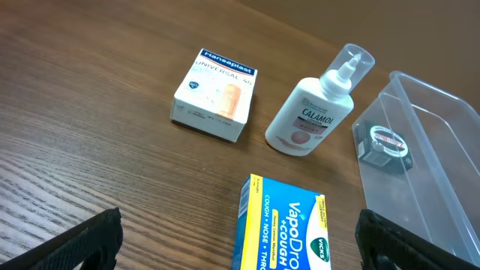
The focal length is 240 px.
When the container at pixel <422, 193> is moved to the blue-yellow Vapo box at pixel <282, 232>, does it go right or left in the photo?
left
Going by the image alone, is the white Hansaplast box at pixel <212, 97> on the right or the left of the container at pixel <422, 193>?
left
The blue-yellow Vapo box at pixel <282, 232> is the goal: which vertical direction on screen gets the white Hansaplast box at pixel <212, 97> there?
down
